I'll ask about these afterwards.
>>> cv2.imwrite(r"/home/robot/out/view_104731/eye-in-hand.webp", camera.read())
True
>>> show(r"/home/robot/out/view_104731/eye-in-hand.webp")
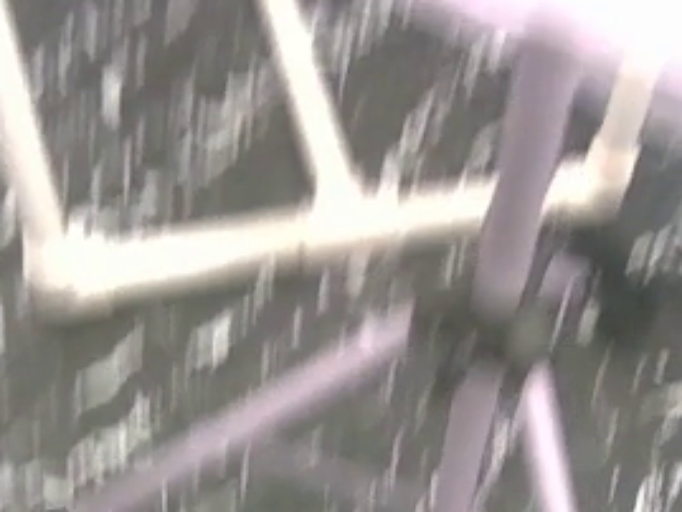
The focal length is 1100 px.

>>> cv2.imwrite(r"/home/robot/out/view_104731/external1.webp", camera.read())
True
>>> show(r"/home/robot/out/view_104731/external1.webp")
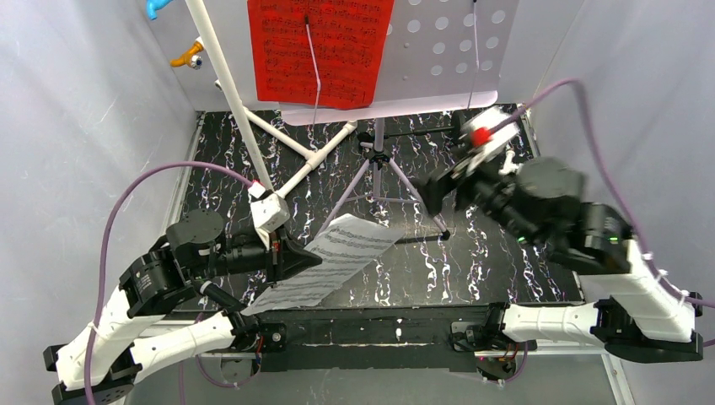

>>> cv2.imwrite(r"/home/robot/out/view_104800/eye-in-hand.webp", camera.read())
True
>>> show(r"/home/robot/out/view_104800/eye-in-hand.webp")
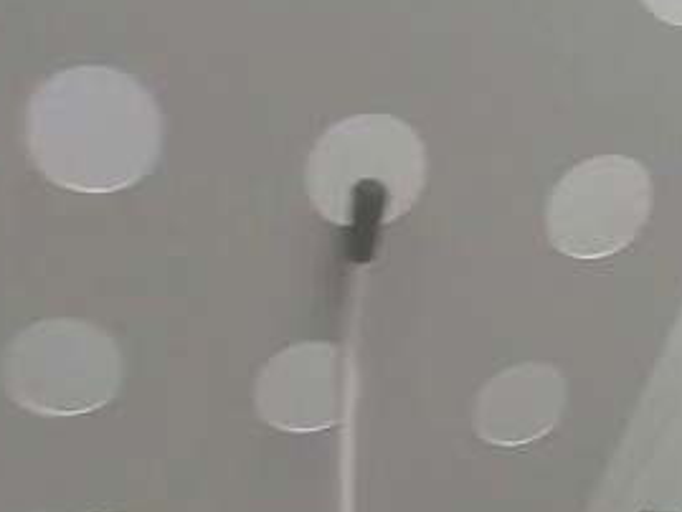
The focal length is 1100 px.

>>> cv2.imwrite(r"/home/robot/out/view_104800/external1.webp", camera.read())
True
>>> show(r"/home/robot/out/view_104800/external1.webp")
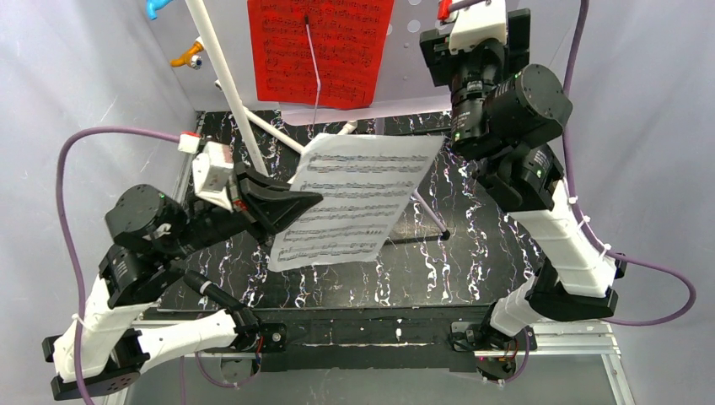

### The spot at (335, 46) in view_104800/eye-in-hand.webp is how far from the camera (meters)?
0.174 m

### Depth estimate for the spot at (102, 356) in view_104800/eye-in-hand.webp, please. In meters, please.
0.192 m

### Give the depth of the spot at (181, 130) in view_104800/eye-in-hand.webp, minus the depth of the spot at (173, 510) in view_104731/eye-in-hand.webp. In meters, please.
-0.456 m

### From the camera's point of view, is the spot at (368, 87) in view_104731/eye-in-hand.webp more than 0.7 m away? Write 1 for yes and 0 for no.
1

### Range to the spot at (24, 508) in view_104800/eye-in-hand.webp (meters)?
0.204 m

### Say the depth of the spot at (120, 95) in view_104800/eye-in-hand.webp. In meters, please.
0.171 m

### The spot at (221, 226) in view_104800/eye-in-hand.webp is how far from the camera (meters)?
0.185 m

